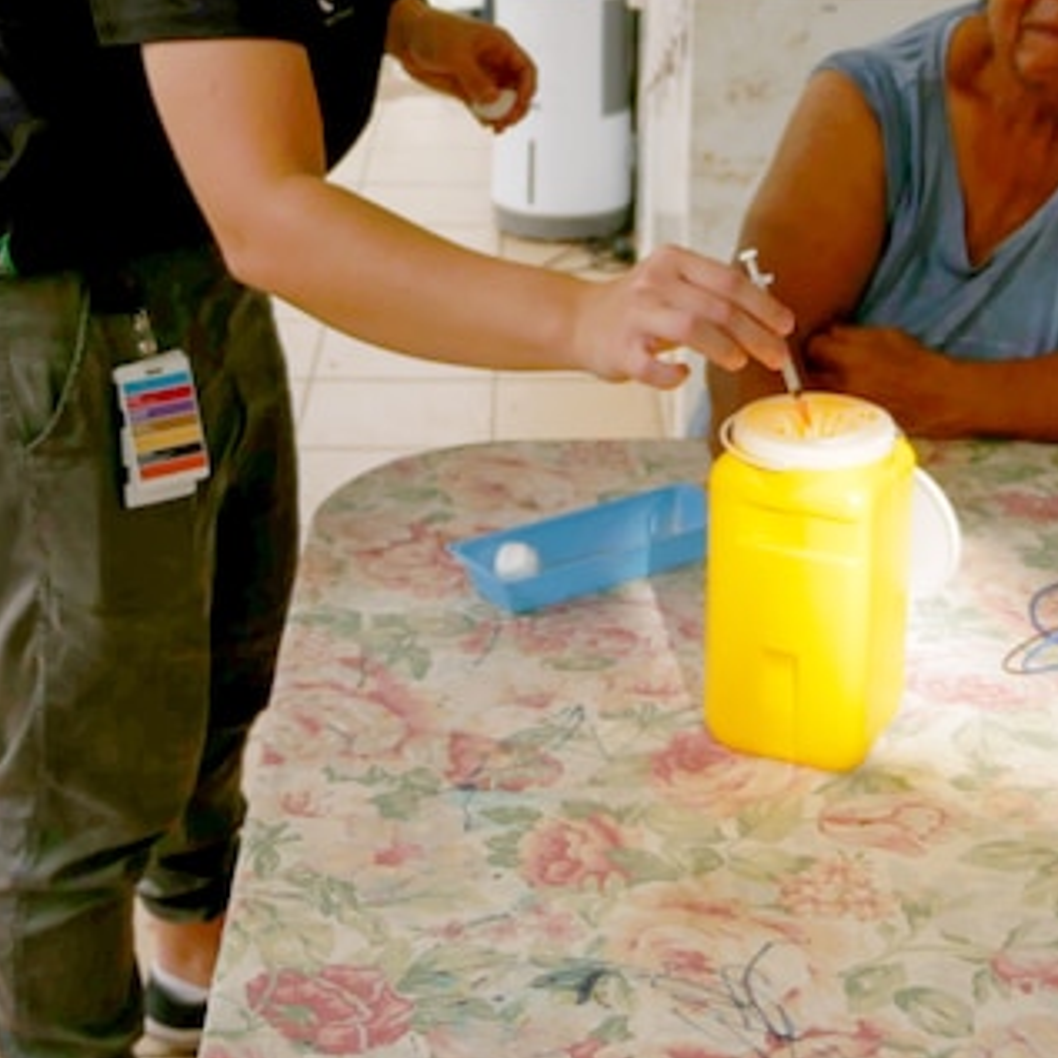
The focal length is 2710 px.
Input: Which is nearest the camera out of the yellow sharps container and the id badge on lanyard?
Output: The yellow sharps container.
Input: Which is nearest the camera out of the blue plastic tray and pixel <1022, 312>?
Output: The blue plastic tray.
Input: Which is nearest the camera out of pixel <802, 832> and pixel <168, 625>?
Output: Pixel <802, 832>.
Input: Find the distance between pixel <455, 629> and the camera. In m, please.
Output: ~1.61 m.
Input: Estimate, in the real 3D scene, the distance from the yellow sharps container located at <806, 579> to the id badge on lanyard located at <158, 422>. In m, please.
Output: ~0.63 m.
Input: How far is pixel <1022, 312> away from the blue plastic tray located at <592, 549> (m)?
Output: ~0.55 m.
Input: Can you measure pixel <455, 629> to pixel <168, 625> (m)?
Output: ~0.41 m.
